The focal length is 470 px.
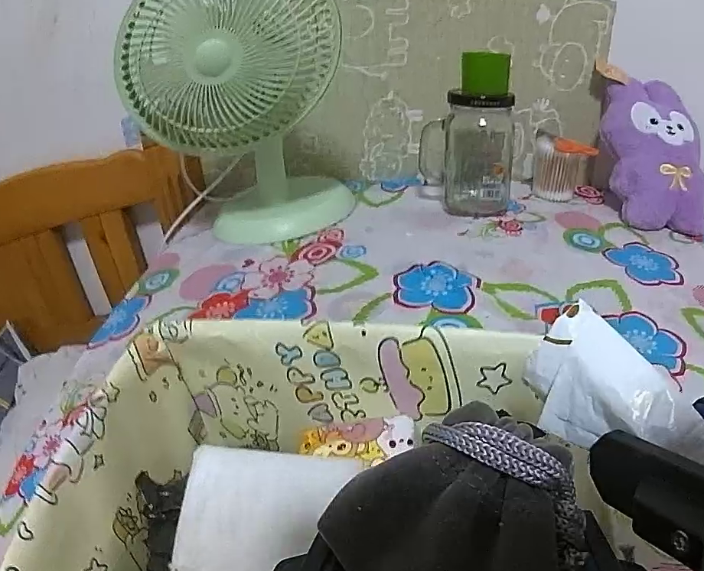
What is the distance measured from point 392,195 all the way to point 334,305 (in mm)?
255

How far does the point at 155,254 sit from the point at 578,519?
0.77m

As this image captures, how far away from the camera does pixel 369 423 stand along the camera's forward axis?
7.34 inches

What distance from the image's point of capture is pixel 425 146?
0.62 m

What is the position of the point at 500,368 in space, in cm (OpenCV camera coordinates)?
(5.8, 3.2, 17.6)

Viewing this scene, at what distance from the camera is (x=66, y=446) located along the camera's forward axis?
6.00 inches

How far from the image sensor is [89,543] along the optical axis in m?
0.14

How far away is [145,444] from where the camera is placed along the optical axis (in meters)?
0.19

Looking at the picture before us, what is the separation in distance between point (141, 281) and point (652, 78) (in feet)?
2.25

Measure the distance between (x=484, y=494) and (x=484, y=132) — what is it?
0.45 metres

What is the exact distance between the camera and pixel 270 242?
0.51 m

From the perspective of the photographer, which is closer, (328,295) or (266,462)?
(266,462)

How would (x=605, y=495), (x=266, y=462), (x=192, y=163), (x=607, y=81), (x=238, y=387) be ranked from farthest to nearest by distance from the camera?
(x=192, y=163) → (x=607, y=81) → (x=238, y=387) → (x=266, y=462) → (x=605, y=495)

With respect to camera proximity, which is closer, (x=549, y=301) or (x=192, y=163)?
(x=549, y=301)

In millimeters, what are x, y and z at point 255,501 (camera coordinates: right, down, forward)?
(-35, 70, 146)

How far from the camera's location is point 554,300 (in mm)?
361

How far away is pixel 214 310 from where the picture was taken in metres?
0.41

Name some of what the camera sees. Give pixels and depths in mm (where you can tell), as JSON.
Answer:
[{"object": "glass jar", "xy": [479, 151]}, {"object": "purple plush", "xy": [659, 160], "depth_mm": 457}, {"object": "small swab pot", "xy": [559, 166], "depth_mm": 525}, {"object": "wooden headboard", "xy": [17, 242]}, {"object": "green fan", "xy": [226, 60], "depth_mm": 370}, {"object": "yellow cartoon-print fabric basket", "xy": [269, 364], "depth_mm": 201}]
